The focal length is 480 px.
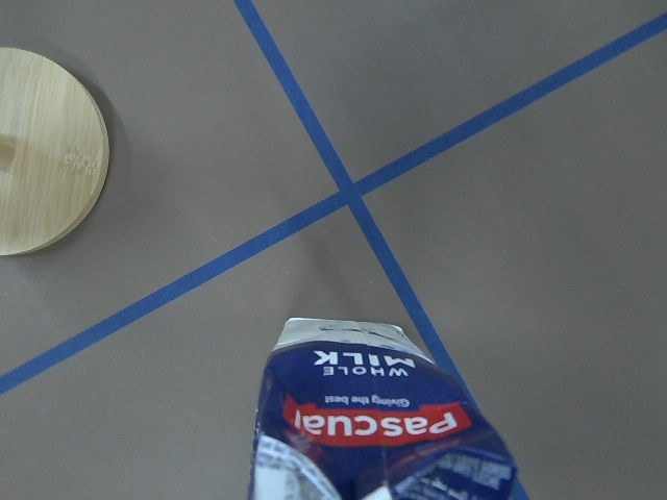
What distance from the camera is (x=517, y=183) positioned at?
31.3 centimetres

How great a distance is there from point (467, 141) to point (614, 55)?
0.374 ft

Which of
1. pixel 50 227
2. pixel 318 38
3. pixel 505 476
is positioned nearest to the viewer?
pixel 505 476

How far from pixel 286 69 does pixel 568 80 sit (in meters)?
0.184

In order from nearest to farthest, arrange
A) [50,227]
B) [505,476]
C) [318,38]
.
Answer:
[505,476] → [50,227] → [318,38]

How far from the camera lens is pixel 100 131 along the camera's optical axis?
293 millimetres

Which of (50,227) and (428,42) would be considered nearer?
(50,227)

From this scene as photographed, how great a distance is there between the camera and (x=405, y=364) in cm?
17.6

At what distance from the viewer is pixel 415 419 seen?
0.483 ft

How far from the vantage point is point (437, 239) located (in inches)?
12.21

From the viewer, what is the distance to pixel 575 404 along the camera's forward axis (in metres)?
0.310

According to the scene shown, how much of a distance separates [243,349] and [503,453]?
8.49 inches

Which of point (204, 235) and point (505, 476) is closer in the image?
point (505, 476)

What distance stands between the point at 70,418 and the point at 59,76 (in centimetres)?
21.0

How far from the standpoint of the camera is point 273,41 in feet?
1.018

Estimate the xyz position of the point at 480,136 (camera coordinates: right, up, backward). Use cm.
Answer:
(9.5, 7.5, -31.3)

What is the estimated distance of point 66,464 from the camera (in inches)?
11.77

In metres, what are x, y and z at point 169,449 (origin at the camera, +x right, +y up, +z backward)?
(-0.102, -0.122, -0.301)

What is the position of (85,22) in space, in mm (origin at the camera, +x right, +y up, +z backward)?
(-158, 147, -307)

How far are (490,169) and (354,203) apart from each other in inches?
3.56

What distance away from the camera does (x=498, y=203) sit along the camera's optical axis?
1.024 feet
